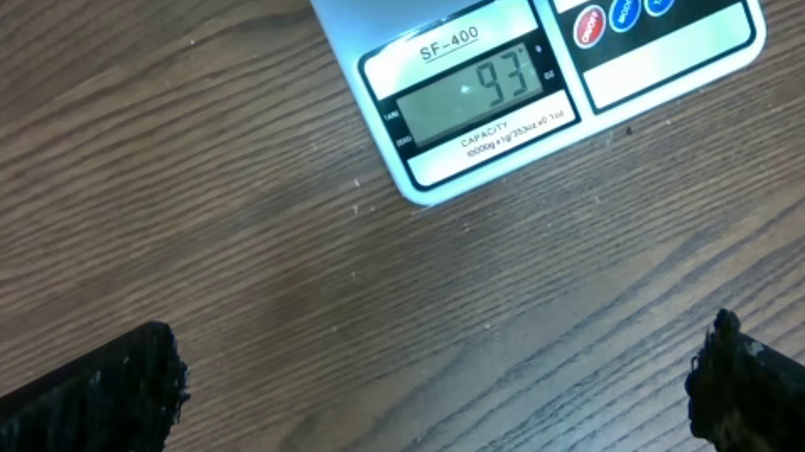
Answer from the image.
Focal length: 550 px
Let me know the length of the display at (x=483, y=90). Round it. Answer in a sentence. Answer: I make the display at (x=483, y=90) about 5cm.
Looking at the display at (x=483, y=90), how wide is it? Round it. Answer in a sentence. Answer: I'd estimate 2cm.
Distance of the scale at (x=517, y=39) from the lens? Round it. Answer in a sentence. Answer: I'd estimate 20cm.
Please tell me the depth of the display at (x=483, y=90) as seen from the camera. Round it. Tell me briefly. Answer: Somewhere near 21cm.
